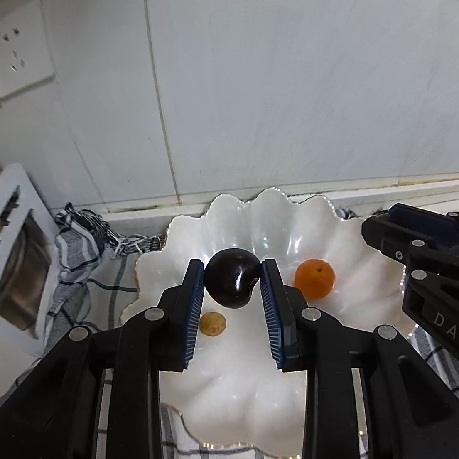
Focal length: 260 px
In this photo, the way the dark purple plum must go, left or right, to reach the checked cloth seen at 81,251 is left.
The white scalloped bowl seen at 359,318 is offset from the orange tangerine seen at 315,278, in the camera's directions, by 53mm right, 47mm down and 17mm back.
As the camera sees it, getting the small yellow-brown fruit seen at 212,324 to the dark purple plum seen at 231,283 takes a move of 19mm right, 86mm up and 123mm back.
toward the dark purple plum, the camera-relative depth direction for the checked cloth seen at 81,251: closer
